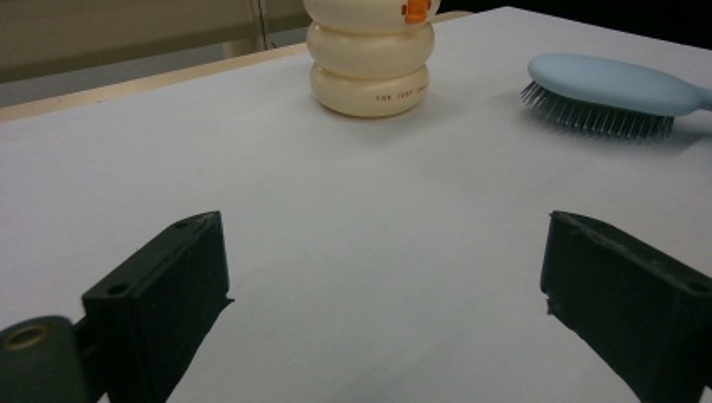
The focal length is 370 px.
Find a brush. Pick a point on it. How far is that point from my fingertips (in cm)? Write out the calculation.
Where the fingertips would meet: pixel (386, 225), depth ≈ 11.4 cm
Brush: pixel (607, 96), depth ≈ 26.3 cm
Ahead = object depth - fingertip depth = 26.3 - 11.4 = 14.9 cm
Right of the fingertips ≈ 17.3 cm
Down from the fingertips ≈ -8.4 cm
Distance = √(ahead² + right² + down²) = √(14.9² + 17.3² + (-8.4)²) = 24.3 cm
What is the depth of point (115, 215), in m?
0.21
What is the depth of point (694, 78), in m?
0.36
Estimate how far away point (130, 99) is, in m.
0.33
